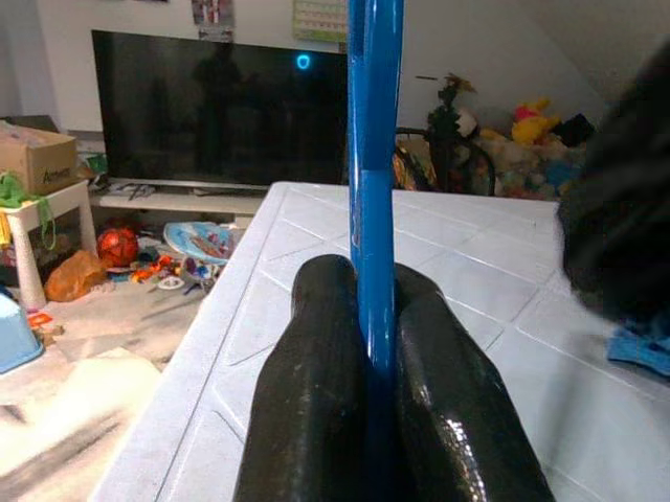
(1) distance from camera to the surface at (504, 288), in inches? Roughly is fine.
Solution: 16in.
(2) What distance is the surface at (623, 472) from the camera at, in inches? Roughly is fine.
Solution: 8in.
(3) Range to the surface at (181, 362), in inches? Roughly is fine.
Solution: I'd estimate 10in.
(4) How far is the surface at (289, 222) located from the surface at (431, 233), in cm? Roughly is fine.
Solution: roughly 19cm
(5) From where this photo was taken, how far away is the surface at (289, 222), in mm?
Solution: It's about 553mm away.
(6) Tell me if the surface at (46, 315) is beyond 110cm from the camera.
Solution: yes
